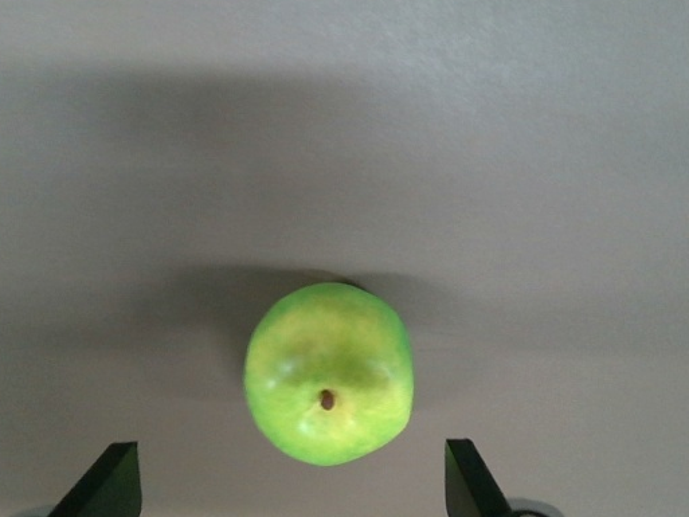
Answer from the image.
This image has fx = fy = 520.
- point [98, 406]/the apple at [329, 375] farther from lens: Point [98, 406].
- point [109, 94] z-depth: 234 mm.
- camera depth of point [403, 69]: 234 mm.
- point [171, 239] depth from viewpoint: 258 mm.
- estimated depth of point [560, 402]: 294 mm.
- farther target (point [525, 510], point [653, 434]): Point [653, 434].
